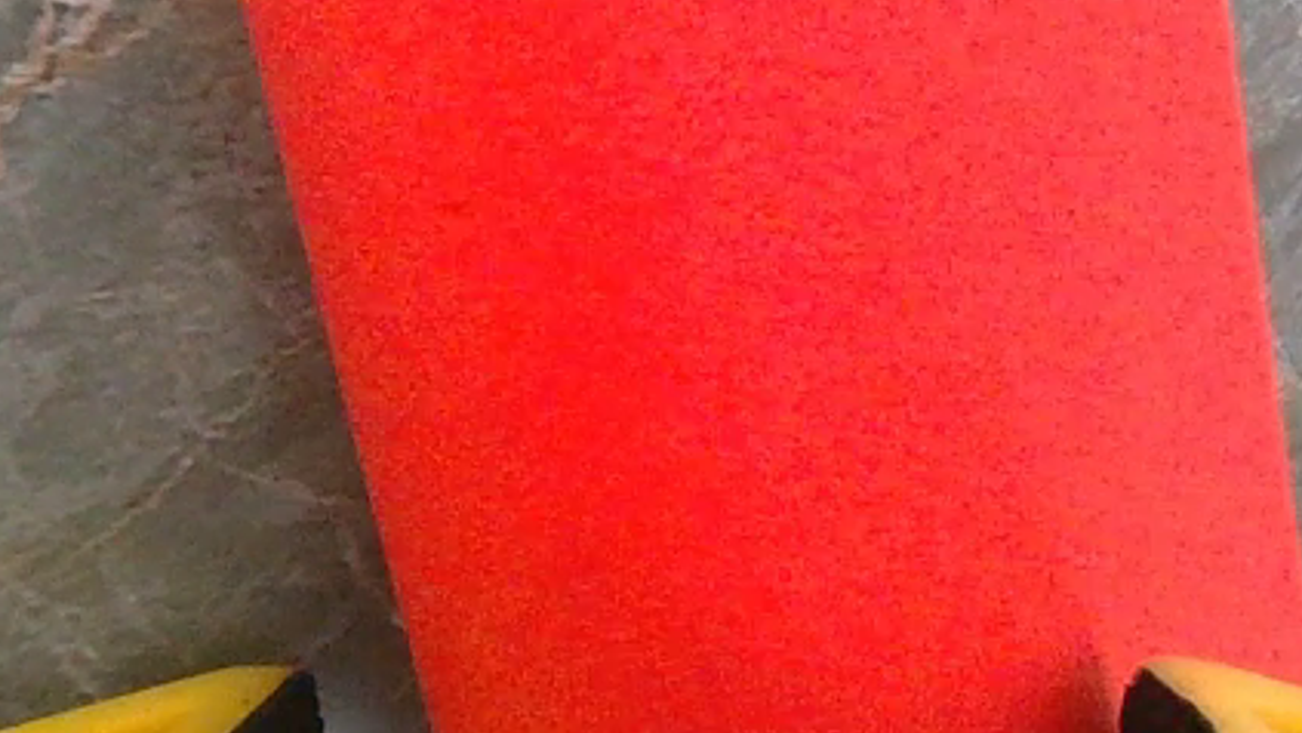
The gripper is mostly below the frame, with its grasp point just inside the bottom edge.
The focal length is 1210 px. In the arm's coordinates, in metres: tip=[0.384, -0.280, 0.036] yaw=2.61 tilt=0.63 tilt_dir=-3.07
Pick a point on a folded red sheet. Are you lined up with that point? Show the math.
Folded red sheet: at (764, 244)
Going straight down, the gripper lands at: (705, 725)
Gap right in the picture ≈ -0.002 m
Gap up in the picture ≈ 0.039 m
Picture right, in the arm's axes = (cos(yaw), sin(yaw)) = (cos(2.61), sin(2.61)) = (-0.862, 0.507)
Picture up, in the arm's axes = (-sin(yaw), cos(yaw)) = (-0.507, -0.862)
Move = gap right · picture right + gap up · picture up = -0.002 · (-0.862, 0.507) + 0.039 · (-0.507, -0.862) = (-0.018, -0.035) m
New position = tip + move = (0.384, -0.280) + (-0.018, -0.035) = (0.366, -0.315) m
Distance to move = √((-0.018)² + (-0.035)²) = 0.039 m
Lined up (within 0.02 m)? 0.039 ≥ 0.02, so no
